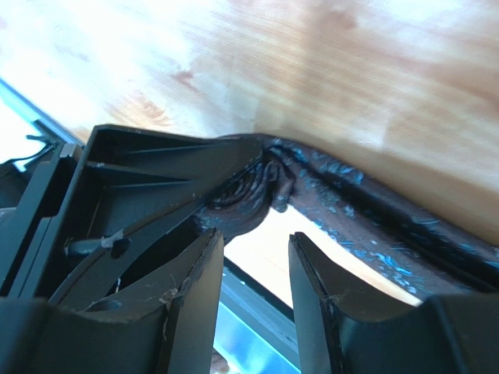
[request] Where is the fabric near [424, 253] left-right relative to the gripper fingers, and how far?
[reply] Right: 6.7 centimeters.
